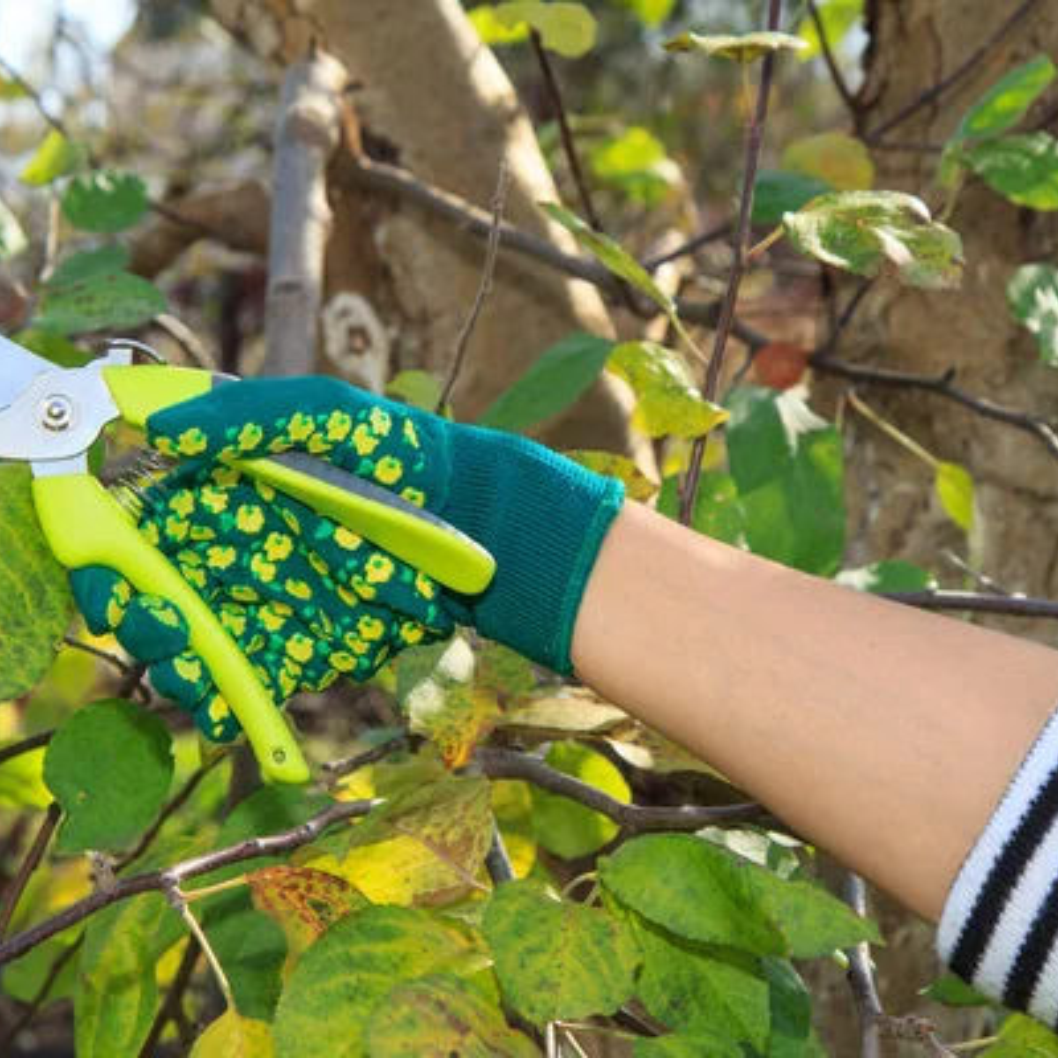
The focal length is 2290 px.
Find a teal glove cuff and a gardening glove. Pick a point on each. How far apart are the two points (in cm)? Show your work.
Teal glove cuff: pixel (527, 538), depth ≈ 72.1 cm
Gardening glove: pixel (437, 480), depth ≈ 72.4 cm
Gap across the image ≈ 3.4 cm
Depth gap = 72.4 - 72.1 = 0.3 cm
Distance = sqrt(gap across the image^2 + depth gap^2) = sqrt(3.4^2 + 0.3^2) = 3.4 cm
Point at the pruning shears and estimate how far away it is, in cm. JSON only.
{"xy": [104, 525], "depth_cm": 69.8}
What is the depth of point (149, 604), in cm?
71.2
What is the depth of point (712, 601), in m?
0.693
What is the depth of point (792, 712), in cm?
67.0
